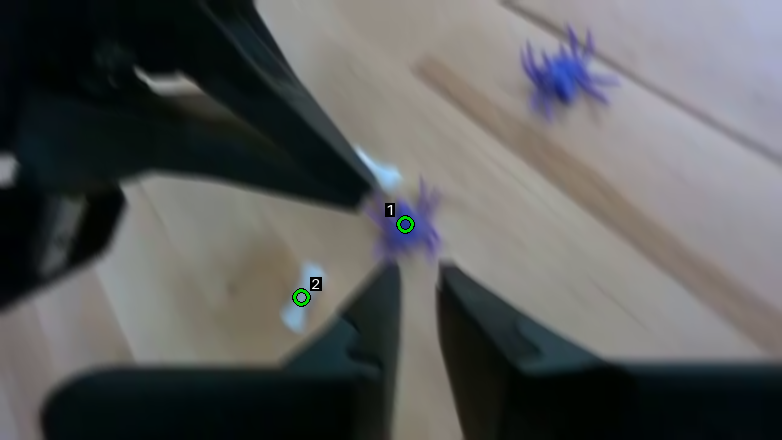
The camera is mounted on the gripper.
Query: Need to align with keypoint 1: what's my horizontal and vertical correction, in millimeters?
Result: Left 5 mm, up 2 mm
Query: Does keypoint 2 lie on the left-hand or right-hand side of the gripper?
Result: Left
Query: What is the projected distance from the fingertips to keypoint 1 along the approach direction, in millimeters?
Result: 41 mm
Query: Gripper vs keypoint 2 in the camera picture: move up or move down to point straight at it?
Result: Down
